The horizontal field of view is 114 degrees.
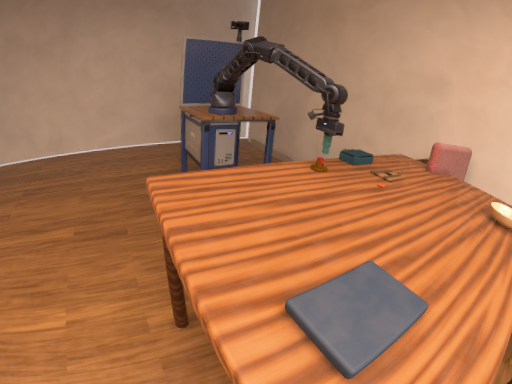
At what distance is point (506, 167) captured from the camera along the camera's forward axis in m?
1.224

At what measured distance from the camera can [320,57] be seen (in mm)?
2701

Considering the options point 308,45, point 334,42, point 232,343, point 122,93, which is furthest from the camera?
point 122,93

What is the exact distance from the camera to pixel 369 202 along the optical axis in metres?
0.791

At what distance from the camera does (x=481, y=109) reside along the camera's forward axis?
132.7 centimetres

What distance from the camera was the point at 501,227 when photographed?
0.689 m

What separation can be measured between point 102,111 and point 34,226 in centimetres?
238.0

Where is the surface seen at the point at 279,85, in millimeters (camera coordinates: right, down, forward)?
(338, -1533, 3484)

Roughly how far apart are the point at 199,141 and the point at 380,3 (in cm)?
218.7

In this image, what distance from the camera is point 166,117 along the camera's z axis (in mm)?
3905

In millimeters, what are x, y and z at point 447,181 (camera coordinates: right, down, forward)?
(1046, -57, 1137)

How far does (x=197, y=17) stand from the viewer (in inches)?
134.08

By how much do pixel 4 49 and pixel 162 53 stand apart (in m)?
2.624

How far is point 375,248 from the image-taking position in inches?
21.88

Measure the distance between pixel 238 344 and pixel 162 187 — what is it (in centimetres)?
55.8

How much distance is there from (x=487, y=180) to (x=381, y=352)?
1928 millimetres

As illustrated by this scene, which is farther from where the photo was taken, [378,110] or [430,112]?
[378,110]

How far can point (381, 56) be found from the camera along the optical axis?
2014 mm

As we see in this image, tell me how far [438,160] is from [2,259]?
291.3 centimetres

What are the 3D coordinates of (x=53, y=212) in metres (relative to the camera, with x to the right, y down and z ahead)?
(-1.808, 0.183, 1.800)

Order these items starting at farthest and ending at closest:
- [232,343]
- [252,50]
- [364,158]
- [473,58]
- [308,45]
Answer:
[308,45] > [473,58] > [364,158] > [252,50] > [232,343]

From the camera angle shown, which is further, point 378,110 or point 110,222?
point 378,110

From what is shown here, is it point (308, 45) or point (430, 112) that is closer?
point (430, 112)
